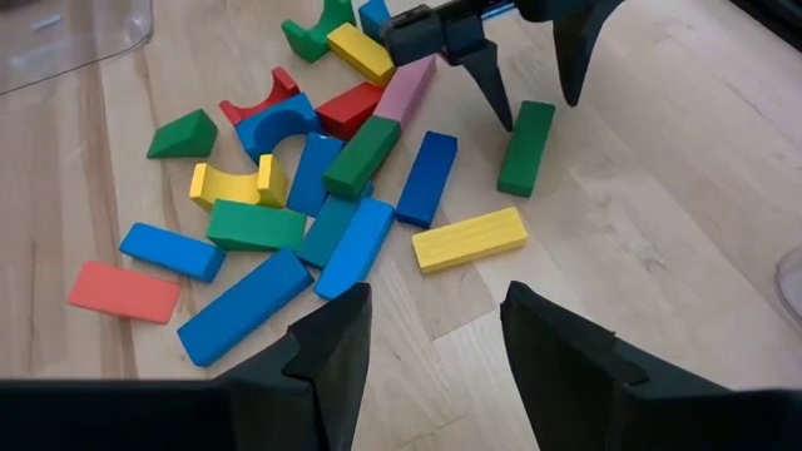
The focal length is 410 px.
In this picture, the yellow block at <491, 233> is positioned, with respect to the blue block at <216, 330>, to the right.
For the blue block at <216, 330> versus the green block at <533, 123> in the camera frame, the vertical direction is down.
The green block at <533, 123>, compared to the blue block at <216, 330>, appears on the right side in the image.
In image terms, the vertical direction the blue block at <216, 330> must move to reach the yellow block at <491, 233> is up.
